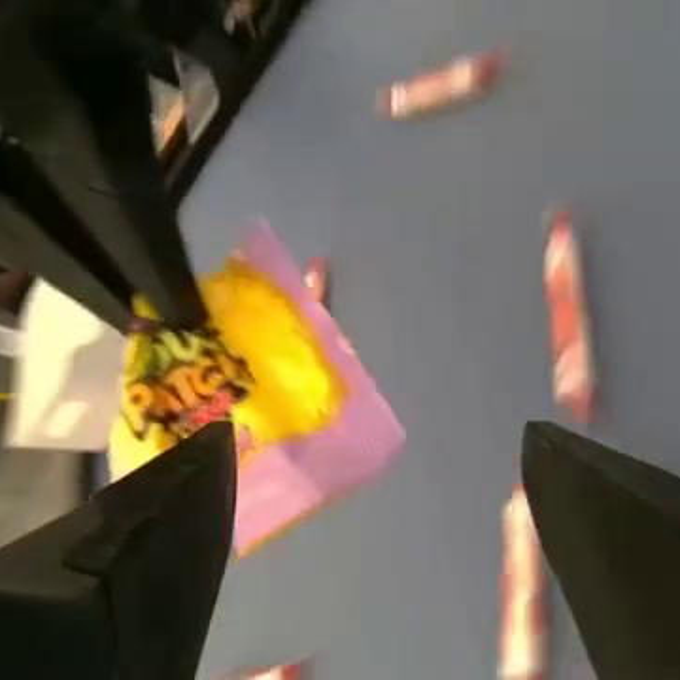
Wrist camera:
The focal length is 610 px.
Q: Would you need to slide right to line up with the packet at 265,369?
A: no
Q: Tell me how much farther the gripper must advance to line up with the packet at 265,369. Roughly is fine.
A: 3 cm
